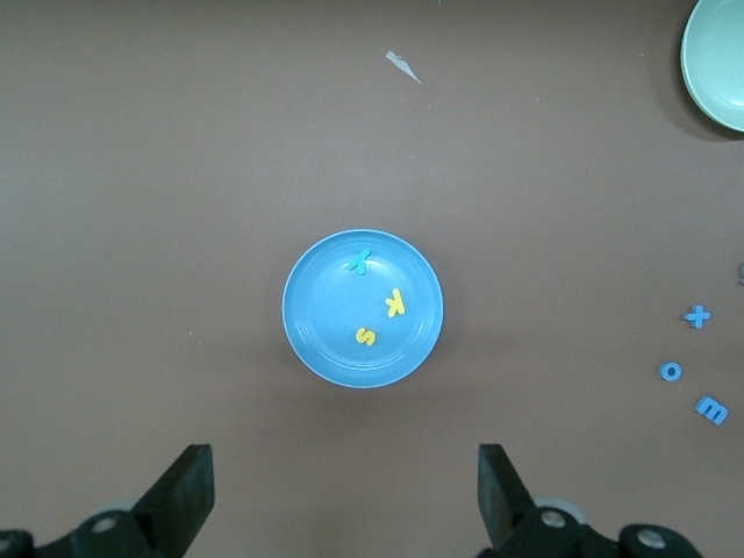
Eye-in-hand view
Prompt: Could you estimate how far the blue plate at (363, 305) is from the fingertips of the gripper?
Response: 40.9 centimeters

